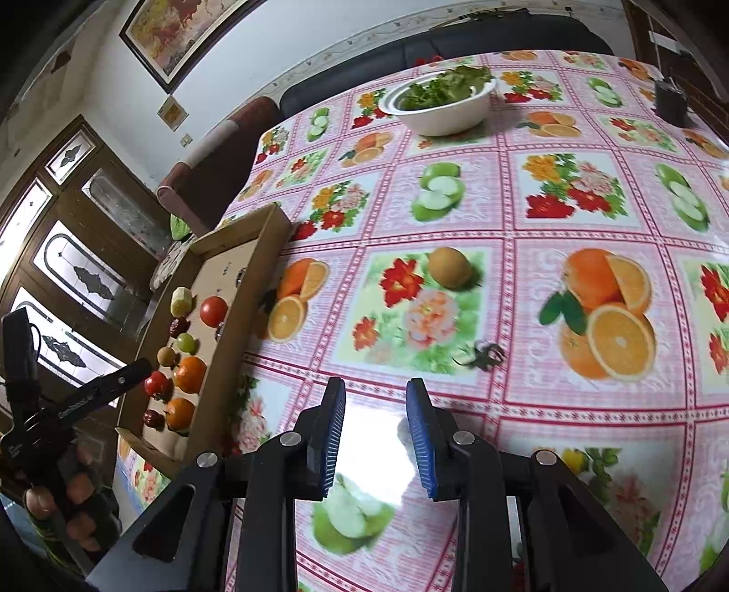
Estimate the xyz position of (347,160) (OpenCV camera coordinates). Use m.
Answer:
(-0.033, -0.211, 0.346)

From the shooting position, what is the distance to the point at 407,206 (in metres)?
0.239

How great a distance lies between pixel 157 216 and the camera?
242.7 centimetres

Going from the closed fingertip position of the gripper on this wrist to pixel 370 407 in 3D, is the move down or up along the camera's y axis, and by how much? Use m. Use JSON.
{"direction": "down", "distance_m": 0.019}

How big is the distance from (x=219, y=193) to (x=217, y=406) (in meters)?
1.413

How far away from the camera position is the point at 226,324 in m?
0.210

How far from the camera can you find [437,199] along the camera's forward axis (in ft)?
0.745

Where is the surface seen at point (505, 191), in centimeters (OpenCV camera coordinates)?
(10.9, -10.0, 19.7)

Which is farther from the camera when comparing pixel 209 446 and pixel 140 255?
pixel 140 255

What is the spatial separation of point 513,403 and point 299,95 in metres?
1.745

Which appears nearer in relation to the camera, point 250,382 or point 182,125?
point 250,382

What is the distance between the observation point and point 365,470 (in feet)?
0.455

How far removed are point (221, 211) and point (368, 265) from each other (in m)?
1.387

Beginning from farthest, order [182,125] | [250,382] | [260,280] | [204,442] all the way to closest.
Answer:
[182,125] > [260,280] > [250,382] > [204,442]

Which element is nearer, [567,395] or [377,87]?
[567,395]

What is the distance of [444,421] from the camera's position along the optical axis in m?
0.090

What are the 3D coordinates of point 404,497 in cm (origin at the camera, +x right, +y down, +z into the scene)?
(1.7, 9.4, 12.2)

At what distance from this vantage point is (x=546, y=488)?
5.2 centimetres

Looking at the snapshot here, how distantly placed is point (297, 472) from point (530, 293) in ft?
0.499

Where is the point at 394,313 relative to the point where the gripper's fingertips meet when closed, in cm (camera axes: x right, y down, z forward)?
(1.4, -3.7, 5.8)

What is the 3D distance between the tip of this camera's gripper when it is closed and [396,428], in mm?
34

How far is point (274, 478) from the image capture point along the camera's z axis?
6.0 centimetres

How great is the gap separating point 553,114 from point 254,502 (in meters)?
0.419

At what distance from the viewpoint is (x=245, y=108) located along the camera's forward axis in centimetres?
128.4

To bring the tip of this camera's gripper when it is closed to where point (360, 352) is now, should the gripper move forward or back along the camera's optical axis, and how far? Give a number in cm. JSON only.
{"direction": "forward", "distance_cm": 5.4}

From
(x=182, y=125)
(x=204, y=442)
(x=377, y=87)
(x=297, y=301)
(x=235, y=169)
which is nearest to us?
(x=204, y=442)

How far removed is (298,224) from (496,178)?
0.731 ft
